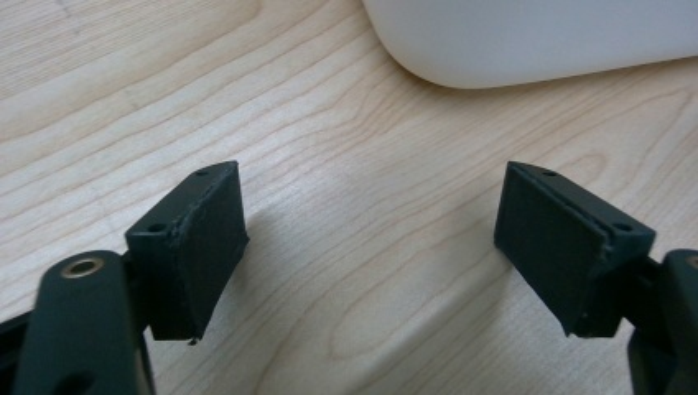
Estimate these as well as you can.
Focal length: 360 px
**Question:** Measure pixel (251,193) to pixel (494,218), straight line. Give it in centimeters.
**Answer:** 7.7 cm.

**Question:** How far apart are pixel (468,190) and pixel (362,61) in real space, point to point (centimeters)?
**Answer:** 6.3 cm.

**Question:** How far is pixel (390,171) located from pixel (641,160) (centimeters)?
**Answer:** 8.8 cm.

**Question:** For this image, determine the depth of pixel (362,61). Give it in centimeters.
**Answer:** 13.6 cm.

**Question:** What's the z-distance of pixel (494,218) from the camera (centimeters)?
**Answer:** 11.3 cm.

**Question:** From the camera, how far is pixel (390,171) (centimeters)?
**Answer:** 11.8 cm.

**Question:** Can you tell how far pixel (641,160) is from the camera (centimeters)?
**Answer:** 12.3 cm.

